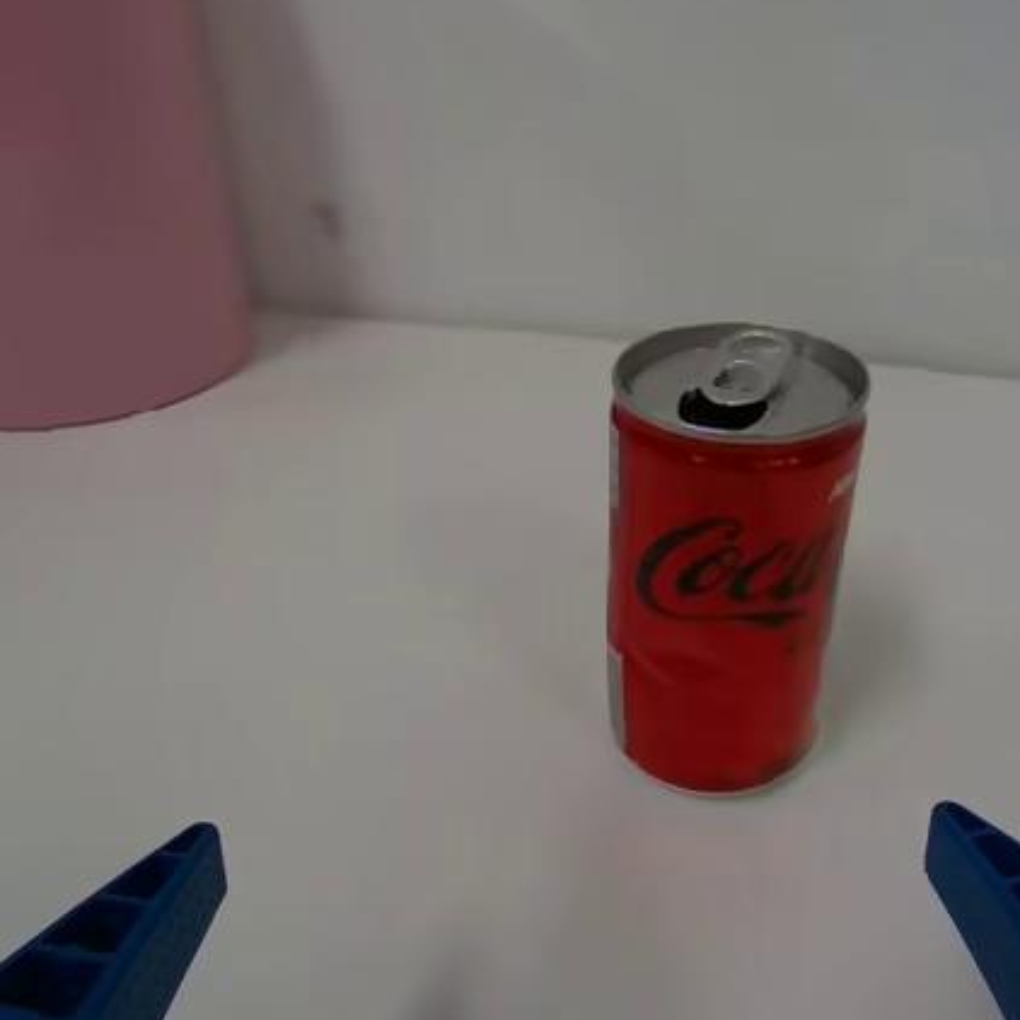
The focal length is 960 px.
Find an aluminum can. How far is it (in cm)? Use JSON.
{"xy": [731, 499], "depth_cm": 18.2}
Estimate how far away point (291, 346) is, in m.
0.464
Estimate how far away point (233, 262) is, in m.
0.445
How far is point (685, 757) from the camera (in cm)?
22.6
